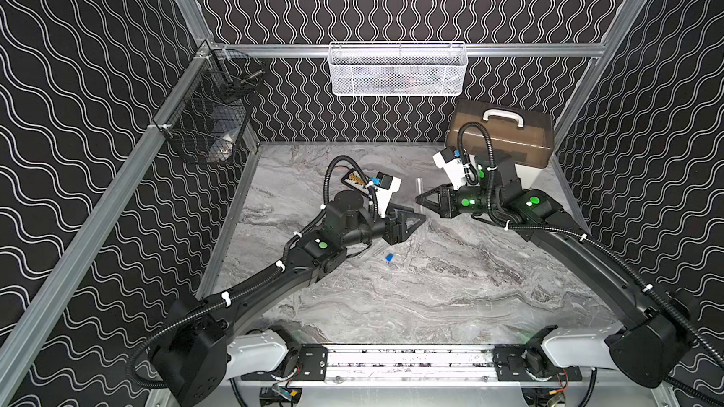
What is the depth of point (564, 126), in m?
1.165
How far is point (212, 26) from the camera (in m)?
0.909
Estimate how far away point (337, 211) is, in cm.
57.0
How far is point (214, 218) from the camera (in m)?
0.998
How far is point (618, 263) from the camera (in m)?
0.458
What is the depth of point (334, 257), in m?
0.587
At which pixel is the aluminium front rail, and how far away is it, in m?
(345, 365), 0.772 m
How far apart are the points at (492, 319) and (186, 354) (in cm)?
69.6
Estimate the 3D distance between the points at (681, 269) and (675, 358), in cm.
37.8
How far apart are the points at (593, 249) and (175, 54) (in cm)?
103.2
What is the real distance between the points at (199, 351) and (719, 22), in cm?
107.5
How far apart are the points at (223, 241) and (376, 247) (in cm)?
50.6
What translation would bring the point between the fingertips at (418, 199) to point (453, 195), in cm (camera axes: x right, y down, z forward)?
6.4, -1.3, -7.9
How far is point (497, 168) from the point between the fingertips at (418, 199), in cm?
22.4
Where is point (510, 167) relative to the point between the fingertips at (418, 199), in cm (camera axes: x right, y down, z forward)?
14.8, -6.8, -16.6
